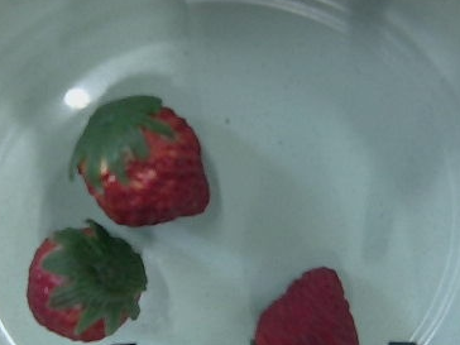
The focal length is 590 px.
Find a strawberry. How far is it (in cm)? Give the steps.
Pixel: (137, 157)
Edge pixels: (120, 100), (150, 224)
Apparent span = √((150 - 120)² + (224 - 100)²) = 128 px
Actual span ≈ 3.1 cm
Distance from the camera = focal length × actual span / apparent span = 590 × 3.1 / 128 = 14.3 cm
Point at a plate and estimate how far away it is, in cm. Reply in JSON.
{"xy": [369, 111], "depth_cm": 15.8}
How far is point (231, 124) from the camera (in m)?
0.157
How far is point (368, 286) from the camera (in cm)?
18.6
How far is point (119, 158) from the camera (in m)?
0.135
